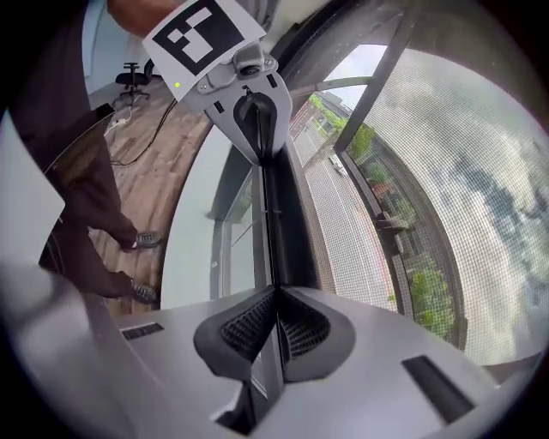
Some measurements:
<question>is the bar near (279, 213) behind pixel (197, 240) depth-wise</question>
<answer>No</answer>
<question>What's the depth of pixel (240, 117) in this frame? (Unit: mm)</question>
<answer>125mm or so.</answer>
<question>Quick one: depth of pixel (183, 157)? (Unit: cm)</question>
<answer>About 115.8cm from the camera.</answer>
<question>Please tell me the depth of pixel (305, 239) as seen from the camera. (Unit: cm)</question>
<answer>Approximately 11.6cm.</answer>
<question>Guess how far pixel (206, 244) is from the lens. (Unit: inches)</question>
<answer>Approximately 34.9in.</answer>
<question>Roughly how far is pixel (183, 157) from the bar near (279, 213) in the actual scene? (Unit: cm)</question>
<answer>The distance is about 160.6cm.</answer>
